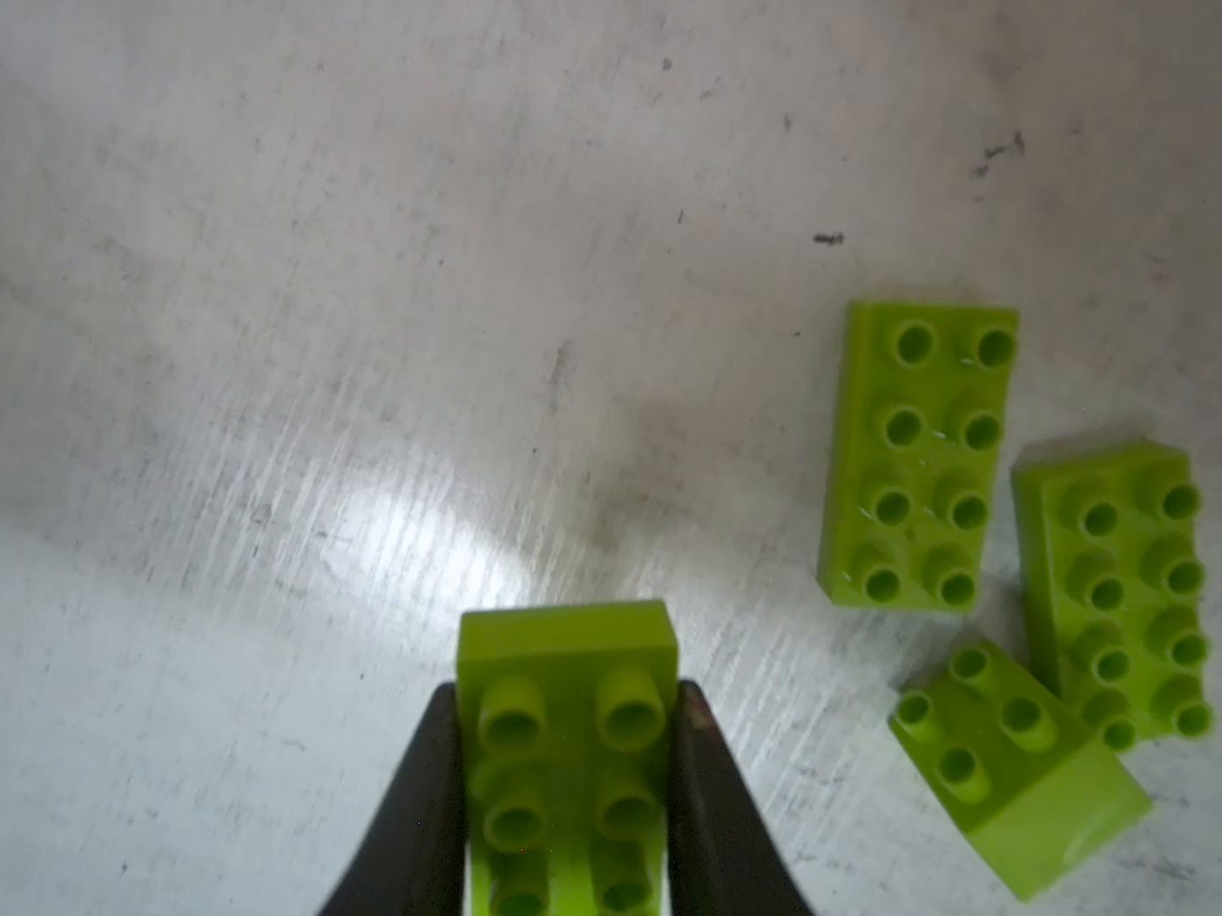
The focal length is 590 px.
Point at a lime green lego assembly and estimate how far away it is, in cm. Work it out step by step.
Location: (1037, 795)
Edge pixels: (949, 814), (1073, 716)
Size in the image = sqrt((1073 - 949)^2 + (814 - 716)^2) = 158 px
Physical size ≈ 3.1 cm
Distance = focal length * physical size / size in the image = 590 * 3.1 / 158 = 11.6 cm
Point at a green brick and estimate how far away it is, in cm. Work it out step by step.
Location: (928, 360)
Edge pixels: (834, 446), (995, 465)
Size in the image = sqrt((995 - 834)^2 + (465 - 446)^2) = 162 px
Physical size ≈ 3.5 cm
Distance = focal length * physical size / size in the image = 590 * 3.5 / 162 = 12.7 cm
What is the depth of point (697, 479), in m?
0.140
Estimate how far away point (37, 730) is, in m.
0.147
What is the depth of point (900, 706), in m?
0.139
